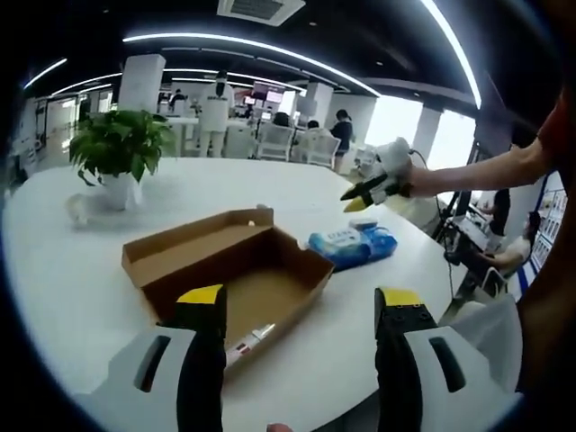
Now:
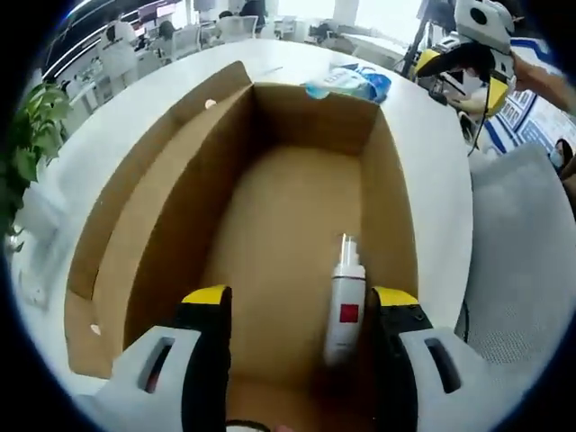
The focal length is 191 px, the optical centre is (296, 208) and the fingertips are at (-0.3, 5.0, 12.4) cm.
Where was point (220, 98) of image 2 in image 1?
[257, 223]
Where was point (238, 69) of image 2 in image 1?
[269, 213]
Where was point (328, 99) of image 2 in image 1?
[306, 253]
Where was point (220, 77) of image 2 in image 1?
[260, 213]
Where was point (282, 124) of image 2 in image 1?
[281, 255]
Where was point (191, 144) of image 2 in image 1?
[225, 244]
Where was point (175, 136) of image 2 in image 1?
[220, 230]
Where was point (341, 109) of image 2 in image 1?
[313, 261]
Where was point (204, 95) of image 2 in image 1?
[250, 217]
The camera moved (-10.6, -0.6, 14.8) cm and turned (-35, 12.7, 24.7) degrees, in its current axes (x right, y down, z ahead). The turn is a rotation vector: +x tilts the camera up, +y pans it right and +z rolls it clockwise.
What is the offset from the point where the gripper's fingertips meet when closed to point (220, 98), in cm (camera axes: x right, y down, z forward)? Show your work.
Same point in image 1: (257, 223)
Lens distortion: too large to triangulate
Depth by eye: about 20.4 cm
Right of the camera: about -9.8 cm
Down from the camera: about -14.3 cm
From the fingertips = (right, down, depth) - fingertips = (-9.8, -14.3, 20.4) - (-0.3, 5.0, 12.4) = (-9.5, -19.3, 8.0) cm
Between the fingers? no
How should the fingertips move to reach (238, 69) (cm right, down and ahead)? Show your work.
Same point in image 1: (269, 213)
Lens distortion: too large to triangulate
Depth by eye: about 17.4 cm
Right of the camera: about -6.8 cm
Down from the camera: about -16.4 cm
From the fingertips = (right, down, depth) - fingertips = (-6.8, -16.4, 17.4) - (-0.3, 5.0, 12.4) = (-6.5, -21.4, 5.0) cm
Between the fingers? no
